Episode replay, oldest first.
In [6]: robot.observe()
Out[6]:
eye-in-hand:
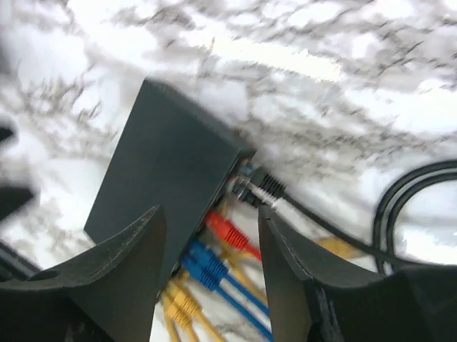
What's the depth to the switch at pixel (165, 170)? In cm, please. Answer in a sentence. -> Relative to the camera, the switch at pixel (165, 170) sits at a depth of 24.2cm.
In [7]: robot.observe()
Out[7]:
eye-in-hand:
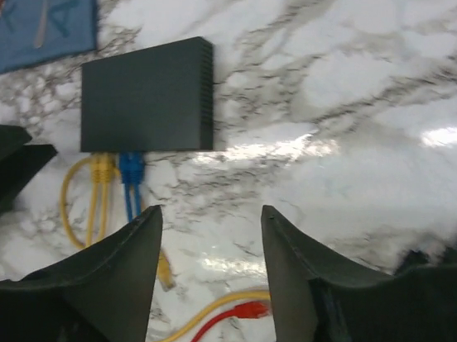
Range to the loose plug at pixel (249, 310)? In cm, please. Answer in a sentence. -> The camera depth at the loose plug at pixel (249, 310) is 28.1cm.
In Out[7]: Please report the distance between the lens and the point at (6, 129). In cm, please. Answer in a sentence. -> The distance from the camera to the point at (6, 129) is 25.4cm.
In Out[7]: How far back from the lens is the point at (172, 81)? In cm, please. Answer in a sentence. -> The point at (172, 81) is at a depth of 29.4cm.
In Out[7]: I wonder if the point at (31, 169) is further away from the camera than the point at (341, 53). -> Yes
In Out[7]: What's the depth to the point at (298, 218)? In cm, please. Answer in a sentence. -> The point at (298, 218) lies at roughly 26.7cm from the camera.
